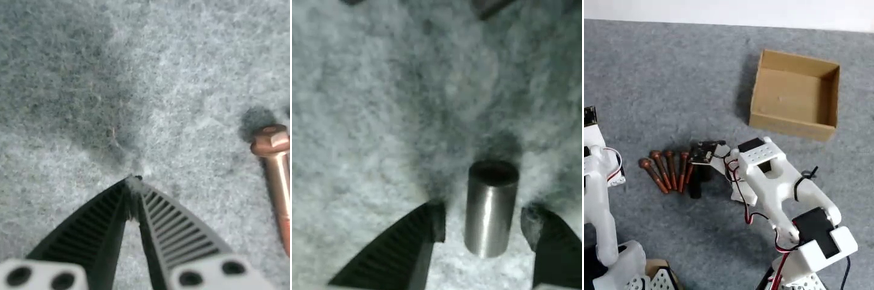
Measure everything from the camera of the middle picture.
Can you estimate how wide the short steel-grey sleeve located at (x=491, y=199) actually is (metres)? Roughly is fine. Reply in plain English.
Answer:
A gripper closing on the short steel-grey sleeve located at (x=491, y=199) needs an opening of about 0.02 metres.
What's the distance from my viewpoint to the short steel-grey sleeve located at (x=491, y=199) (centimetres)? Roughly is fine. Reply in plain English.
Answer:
In this image, the depth of the short steel-grey sleeve located at (x=491, y=199) is roughly 11 centimetres.
